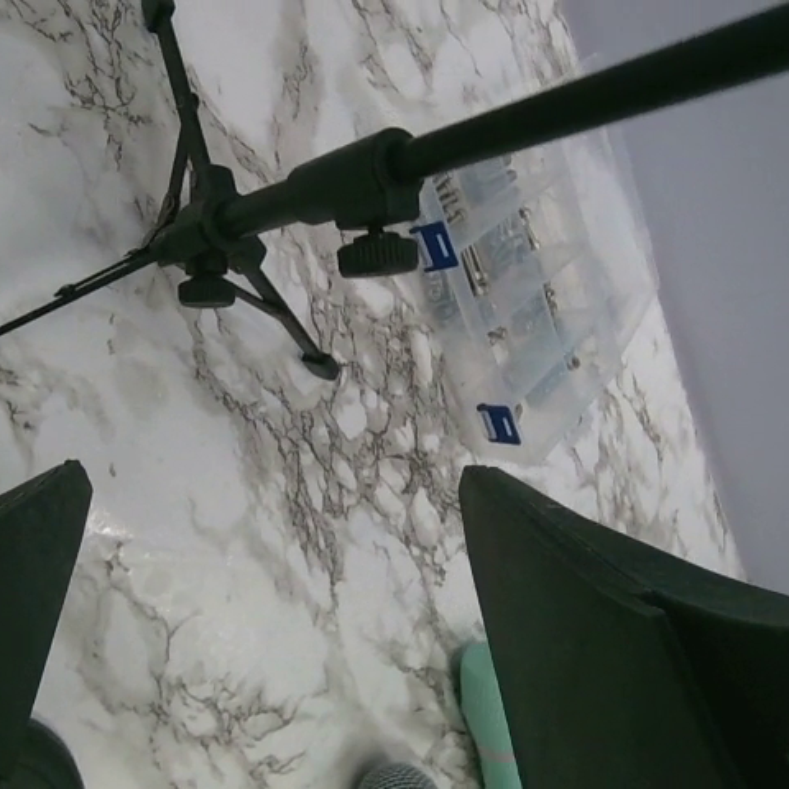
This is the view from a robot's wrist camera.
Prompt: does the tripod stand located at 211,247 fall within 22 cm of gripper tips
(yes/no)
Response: Yes.

